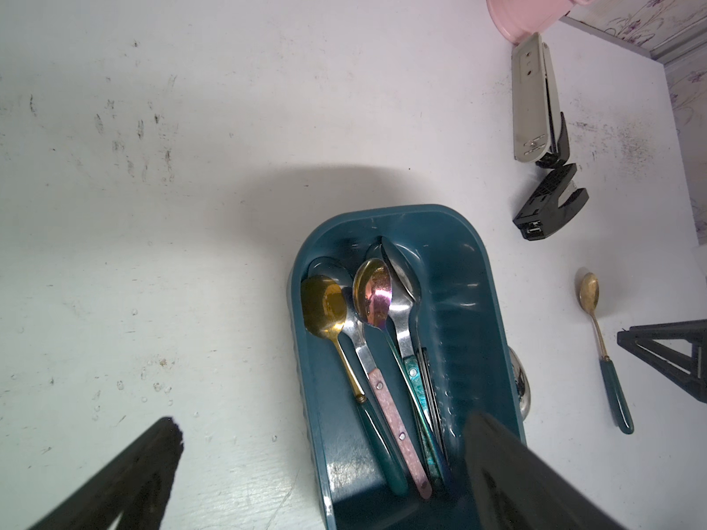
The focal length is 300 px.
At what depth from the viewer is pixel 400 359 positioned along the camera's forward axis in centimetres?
26.7

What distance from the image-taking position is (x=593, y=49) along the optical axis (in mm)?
501

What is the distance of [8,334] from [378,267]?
0.25m

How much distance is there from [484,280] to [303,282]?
14.6 centimetres

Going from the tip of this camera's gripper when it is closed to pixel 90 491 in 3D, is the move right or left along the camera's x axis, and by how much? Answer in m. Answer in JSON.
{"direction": "left", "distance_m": 0.049}

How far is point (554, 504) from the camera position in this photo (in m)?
0.07

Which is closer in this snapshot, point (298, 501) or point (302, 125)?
point (298, 501)

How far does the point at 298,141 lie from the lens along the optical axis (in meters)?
0.26

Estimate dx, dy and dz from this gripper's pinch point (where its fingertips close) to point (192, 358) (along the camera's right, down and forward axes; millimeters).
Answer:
(-108, 14, 110)

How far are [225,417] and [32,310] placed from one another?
139mm

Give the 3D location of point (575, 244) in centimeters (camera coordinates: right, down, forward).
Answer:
(28.9, -2.5, 41.9)

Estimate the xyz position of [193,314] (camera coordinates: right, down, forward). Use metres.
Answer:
(-0.118, 0.034, 0.209)

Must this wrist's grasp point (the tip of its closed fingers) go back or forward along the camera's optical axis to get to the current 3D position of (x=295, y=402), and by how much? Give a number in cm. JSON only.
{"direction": "forward", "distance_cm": 14.0}

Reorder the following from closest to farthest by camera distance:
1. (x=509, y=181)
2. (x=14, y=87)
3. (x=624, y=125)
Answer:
1. (x=14, y=87)
2. (x=509, y=181)
3. (x=624, y=125)

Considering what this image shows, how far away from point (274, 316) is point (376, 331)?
0.09 m

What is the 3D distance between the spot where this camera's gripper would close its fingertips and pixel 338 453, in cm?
17.7

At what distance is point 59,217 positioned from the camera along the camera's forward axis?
0.18 metres

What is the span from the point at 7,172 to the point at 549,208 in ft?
1.57

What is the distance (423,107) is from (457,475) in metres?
0.34

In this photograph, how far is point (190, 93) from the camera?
0.23m

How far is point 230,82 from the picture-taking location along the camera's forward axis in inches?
9.45

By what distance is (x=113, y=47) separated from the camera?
0.669ft

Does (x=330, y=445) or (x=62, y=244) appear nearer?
(x=62, y=244)

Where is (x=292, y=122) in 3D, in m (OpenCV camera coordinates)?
(-0.055, -0.119, 0.261)

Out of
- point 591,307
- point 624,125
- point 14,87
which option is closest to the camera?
point 14,87

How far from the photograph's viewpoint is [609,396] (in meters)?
0.41
